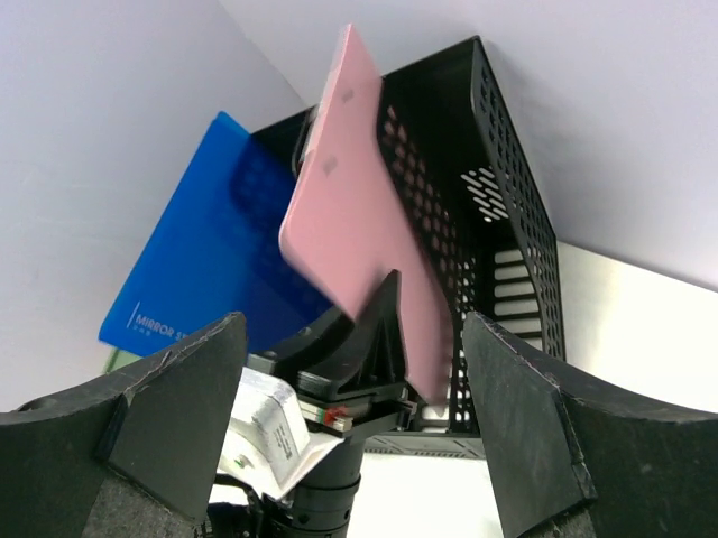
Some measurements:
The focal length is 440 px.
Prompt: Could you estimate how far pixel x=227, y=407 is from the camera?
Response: 5.1 in

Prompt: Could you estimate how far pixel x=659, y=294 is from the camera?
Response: 16.8 in

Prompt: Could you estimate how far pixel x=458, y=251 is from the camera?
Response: 17.7 in

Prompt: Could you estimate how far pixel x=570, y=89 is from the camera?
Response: 12.3 in

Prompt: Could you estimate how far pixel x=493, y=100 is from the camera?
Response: 13.1 in

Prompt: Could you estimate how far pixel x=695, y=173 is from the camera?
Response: 12.0 in

